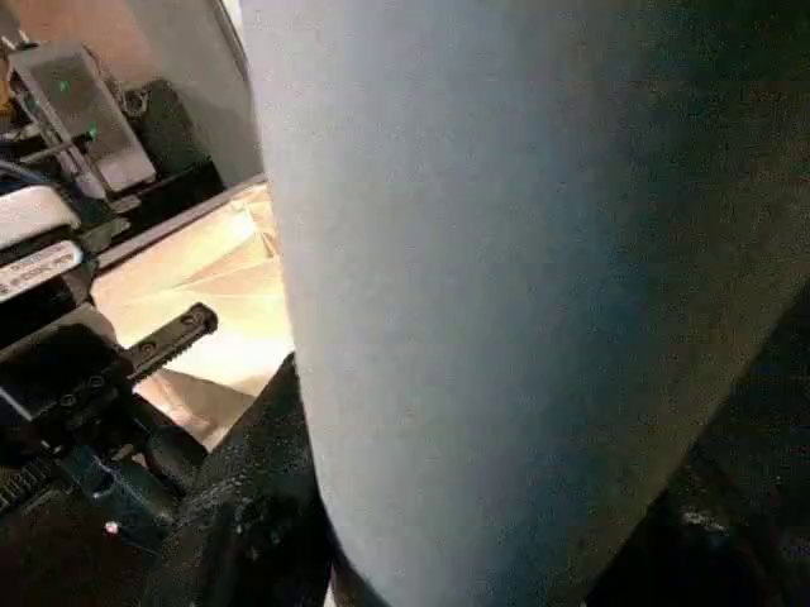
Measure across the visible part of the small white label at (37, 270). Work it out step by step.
Real span ≈ 1.1 cm
Edge pixels: (30, 254), (43, 282)
Apparent span = √((43 - 30)² + (282 - 254)²) = 31 px
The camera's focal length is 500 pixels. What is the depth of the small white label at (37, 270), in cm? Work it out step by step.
Depth = focal length × real span / apparent span = 500 × 1.1 / 31 = 17.7 cm
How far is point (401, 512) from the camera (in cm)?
6.3
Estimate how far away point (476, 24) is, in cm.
3.4
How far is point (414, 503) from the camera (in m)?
0.061
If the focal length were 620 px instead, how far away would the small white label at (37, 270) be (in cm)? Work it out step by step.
Depth = focal length × real span / apparent span = 620 × 1.1 / 31 = 22.0 cm
